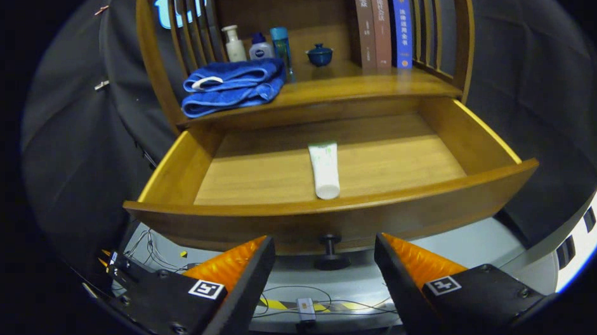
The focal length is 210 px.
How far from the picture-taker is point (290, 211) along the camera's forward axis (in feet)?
0.51

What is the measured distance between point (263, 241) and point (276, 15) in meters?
0.64

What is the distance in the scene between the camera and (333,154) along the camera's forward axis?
14.61 inches

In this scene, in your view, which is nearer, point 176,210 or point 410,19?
point 176,210

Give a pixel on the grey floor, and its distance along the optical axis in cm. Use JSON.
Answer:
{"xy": [320, 292], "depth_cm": 44.6}

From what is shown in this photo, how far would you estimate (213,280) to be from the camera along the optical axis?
0.278 ft

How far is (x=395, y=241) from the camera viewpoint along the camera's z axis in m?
0.12

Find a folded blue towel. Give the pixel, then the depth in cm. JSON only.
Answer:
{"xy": [233, 85], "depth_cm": 31.1}

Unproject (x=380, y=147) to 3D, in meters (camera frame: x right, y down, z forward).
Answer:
(0.153, -0.043, 0.368)

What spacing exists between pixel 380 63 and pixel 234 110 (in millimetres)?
352

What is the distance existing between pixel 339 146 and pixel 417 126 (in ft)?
0.61

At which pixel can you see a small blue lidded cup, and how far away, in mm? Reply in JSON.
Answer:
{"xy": [319, 54], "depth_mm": 432}

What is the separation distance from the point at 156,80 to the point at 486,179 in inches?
19.11

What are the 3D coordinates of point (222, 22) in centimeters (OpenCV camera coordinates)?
(-25.8, -50.1, 45.5)

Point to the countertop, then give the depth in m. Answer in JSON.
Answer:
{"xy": [351, 86], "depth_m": 0.334}

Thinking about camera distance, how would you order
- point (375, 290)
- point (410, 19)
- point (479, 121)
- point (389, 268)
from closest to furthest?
point (389, 268) → point (479, 121) → point (410, 19) → point (375, 290)

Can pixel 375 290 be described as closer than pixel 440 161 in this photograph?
No

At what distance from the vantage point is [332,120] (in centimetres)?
46.3

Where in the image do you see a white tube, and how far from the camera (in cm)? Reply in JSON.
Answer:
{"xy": [325, 170], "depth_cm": 34.3}

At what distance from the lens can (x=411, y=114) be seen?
0.43m

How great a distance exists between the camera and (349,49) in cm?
51.4

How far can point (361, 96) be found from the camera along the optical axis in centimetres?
29.3
